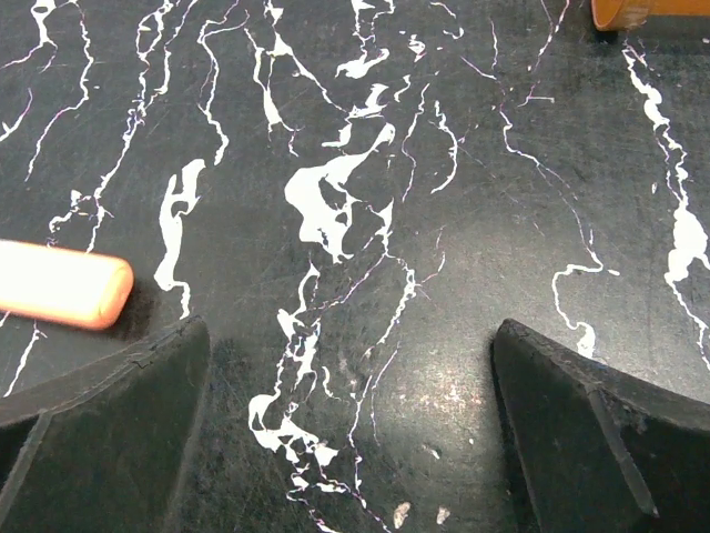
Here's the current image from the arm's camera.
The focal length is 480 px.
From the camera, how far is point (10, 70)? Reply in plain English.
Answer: Somewhere near 0.206 m.
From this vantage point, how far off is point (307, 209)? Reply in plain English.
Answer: 0.174 m.
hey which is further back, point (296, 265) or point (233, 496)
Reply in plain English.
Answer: Point (296, 265) is the more distant one.
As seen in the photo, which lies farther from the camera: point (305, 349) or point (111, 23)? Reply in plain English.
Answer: My answer is point (111, 23).
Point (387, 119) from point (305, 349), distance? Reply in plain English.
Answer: It comes to 0.093 m.
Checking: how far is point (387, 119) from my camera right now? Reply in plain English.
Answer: Estimated at 0.185 m.
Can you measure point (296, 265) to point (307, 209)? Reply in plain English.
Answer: About 0.022 m.
